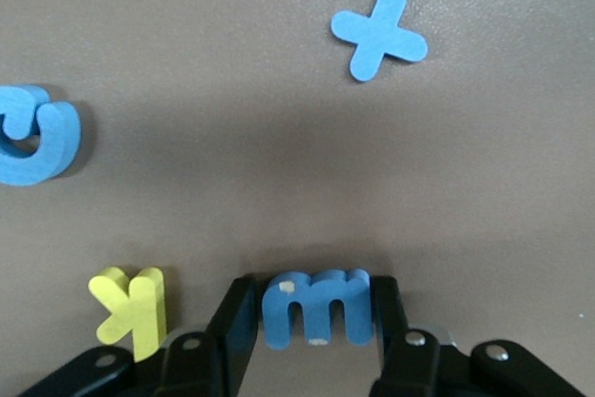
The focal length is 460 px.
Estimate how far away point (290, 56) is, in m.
0.14
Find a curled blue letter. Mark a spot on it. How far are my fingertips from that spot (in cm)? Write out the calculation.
Where the fingertips would meet: pixel (314, 302), depth ≈ 16.4 cm
Curled blue letter: pixel (6, 114), depth ≈ 14.0 cm
Forward = object depth − fingertip depth = 14.0 − 16.4 = -2.4 cm
Right of the fingertips ≈ -9.4 cm
Down from the fingertips ≈ -6.7 cm
Straight-line distance = √(forward² + right² + down²) = √((-2.4)² + (-9.4)² + (-6.7)²) = 11.8 cm
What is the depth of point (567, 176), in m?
0.15
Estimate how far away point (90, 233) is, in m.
0.15
